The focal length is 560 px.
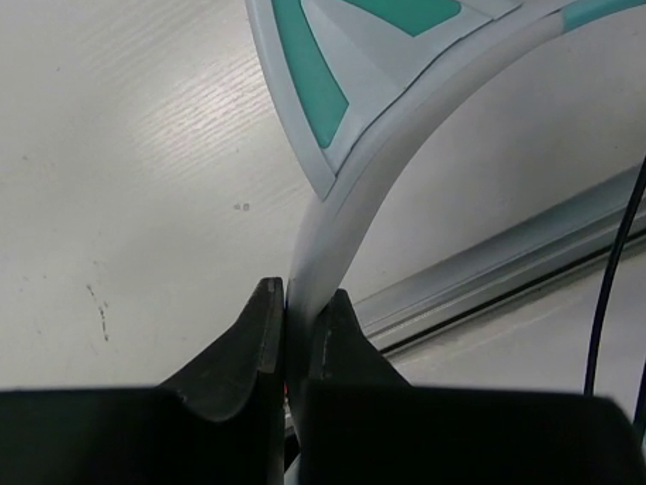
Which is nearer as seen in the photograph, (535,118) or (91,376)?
(535,118)

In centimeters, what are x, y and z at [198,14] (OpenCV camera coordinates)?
(-6.4, -11.7, 28.3)

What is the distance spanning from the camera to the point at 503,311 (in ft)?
1.032

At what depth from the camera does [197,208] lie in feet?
1.054

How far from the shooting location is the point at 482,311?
319 millimetres

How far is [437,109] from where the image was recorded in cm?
10.6

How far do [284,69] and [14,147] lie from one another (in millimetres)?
279

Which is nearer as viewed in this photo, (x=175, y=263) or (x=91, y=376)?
(x=175, y=263)

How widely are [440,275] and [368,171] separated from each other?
215 millimetres

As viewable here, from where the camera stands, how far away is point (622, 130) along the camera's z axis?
27.4 cm

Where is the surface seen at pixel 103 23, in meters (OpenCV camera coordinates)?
(-0.116, -0.116, 0.291)

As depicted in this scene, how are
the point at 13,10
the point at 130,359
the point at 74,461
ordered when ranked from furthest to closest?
the point at 130,359
the point at 13,10
the point at 74,461

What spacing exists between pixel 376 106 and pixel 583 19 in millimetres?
40

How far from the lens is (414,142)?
11.0 cm

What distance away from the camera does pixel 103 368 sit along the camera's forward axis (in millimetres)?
371

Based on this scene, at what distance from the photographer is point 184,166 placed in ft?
1.027

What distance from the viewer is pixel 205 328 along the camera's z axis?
349 mm

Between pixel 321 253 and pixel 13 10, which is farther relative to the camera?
pixel 13 10

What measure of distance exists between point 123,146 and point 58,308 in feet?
0.399

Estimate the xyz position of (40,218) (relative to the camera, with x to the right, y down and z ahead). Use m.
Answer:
(-0.172, -0.015, 0.338)

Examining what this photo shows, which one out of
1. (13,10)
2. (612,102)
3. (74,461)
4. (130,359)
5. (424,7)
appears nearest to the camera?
(74,461)

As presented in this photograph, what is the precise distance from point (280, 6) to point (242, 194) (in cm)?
21.7

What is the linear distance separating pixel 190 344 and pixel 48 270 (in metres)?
0.100
